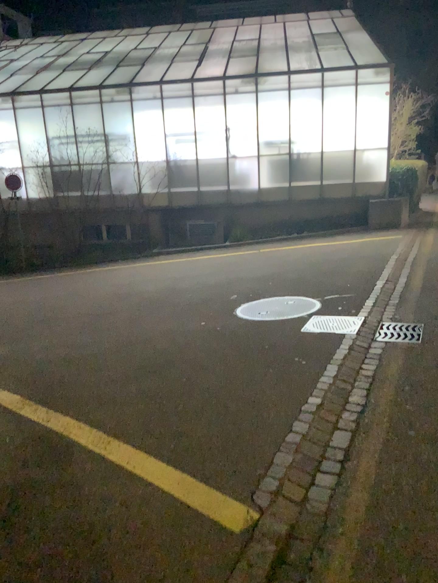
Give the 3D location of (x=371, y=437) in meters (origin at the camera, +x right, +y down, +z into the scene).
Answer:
(0.87, 0.87, 2.76)

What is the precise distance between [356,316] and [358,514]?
292 cm

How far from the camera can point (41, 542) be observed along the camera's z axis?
2080mm

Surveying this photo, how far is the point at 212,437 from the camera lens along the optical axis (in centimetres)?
282

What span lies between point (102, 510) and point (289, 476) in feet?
3.01

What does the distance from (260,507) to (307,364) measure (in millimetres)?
1712

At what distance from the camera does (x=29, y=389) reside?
3.87 m

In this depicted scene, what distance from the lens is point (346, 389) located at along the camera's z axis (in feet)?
11.0

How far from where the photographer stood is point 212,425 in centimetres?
296

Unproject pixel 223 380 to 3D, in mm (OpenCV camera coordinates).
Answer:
(41, 712, 3631)

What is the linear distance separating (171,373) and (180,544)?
1923mm

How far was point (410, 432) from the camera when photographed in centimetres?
277

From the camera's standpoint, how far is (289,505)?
224cm

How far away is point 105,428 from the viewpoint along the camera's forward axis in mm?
3066

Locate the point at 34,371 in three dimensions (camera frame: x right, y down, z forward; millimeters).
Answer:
(-1629, 765, 4312)

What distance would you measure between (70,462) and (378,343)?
2703 millimetres

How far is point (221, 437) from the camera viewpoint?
281 cm
